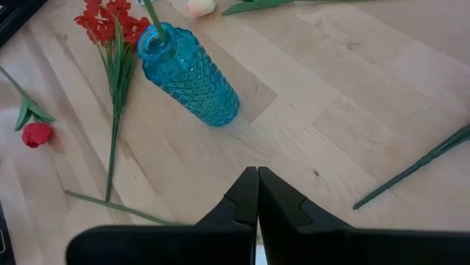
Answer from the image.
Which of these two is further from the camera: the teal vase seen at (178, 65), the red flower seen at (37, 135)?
red flower
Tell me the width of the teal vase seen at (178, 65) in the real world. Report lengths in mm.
49
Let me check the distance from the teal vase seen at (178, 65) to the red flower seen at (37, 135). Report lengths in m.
0.325
